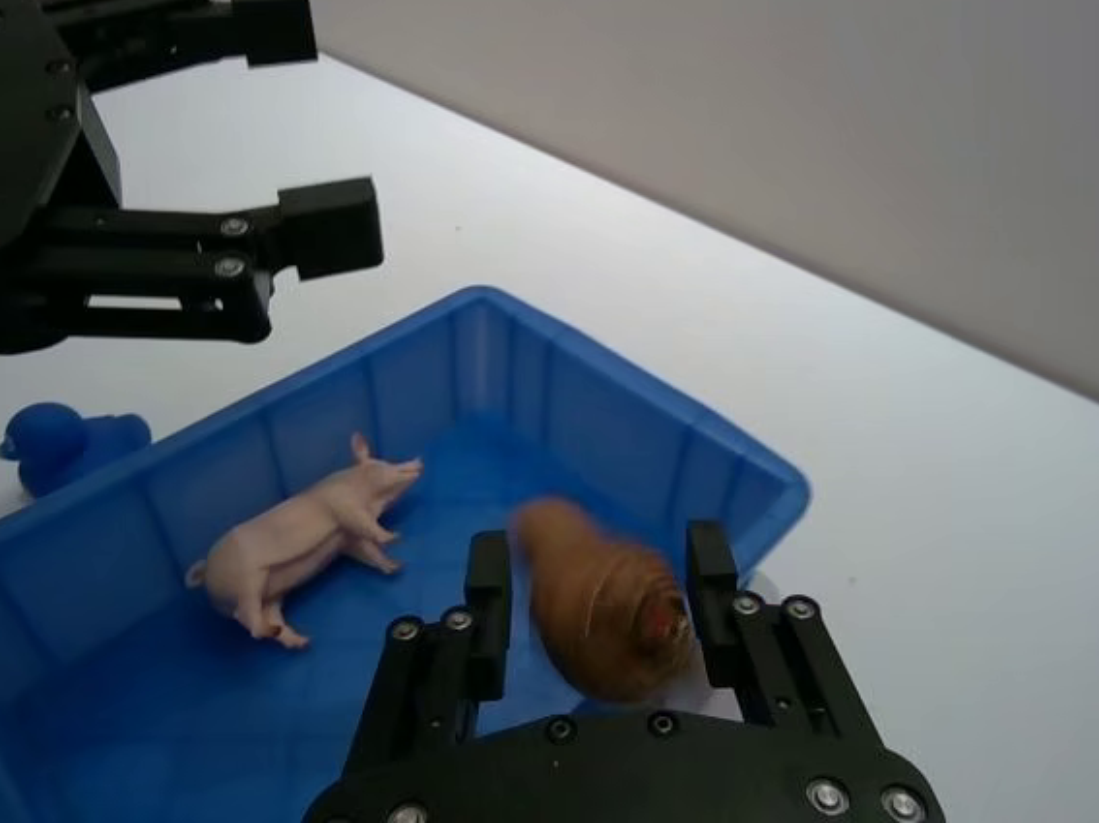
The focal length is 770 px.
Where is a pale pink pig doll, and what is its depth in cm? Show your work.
Location: (309, 543)
Opposite edges: (232, 617), (420, 460)
Span in pixels = √((420 - 232)² + (617 - 460)²) = 245 px
Actual span ≈ 9.3 cm
Depth = focal length × actual span / span in pixels = 770 × 9.3 / 245 = 29.2 cm
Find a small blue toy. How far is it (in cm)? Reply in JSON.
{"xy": [59, 446], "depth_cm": 30.7}
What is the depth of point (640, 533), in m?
0.336
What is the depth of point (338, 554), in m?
0.304
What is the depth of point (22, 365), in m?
0.386
